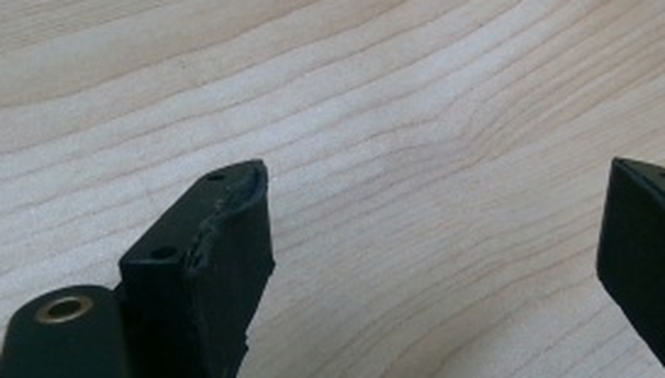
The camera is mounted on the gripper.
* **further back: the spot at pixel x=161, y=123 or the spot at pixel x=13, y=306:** the spot at pixel x=161, y=123
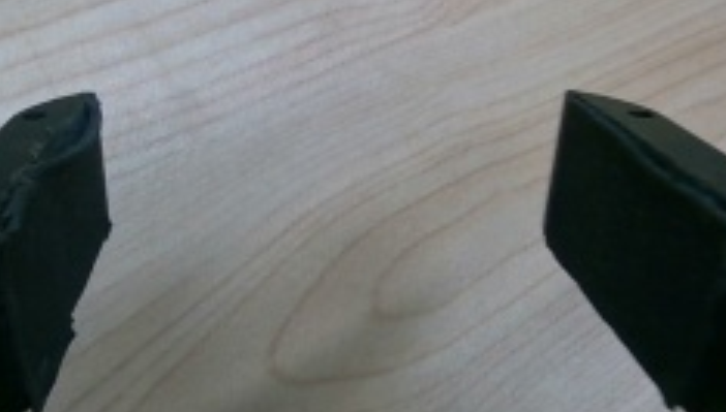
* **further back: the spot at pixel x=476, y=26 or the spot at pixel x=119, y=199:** the spot at pixel x=476, y=26
